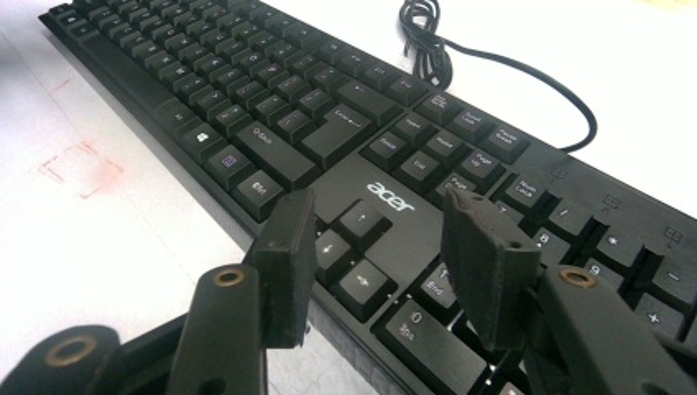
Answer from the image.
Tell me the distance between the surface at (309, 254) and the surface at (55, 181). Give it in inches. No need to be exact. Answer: 7 inches
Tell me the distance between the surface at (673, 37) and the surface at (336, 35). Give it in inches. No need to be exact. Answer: 10 inches
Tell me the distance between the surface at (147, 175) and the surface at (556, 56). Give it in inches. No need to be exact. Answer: 11 inches
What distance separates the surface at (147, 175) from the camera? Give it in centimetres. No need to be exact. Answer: That's 19 centimetres.
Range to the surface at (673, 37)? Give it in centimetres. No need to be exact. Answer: 26 centimetres, roughly.
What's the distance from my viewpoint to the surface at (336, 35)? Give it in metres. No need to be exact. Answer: 0.27 metres or so.
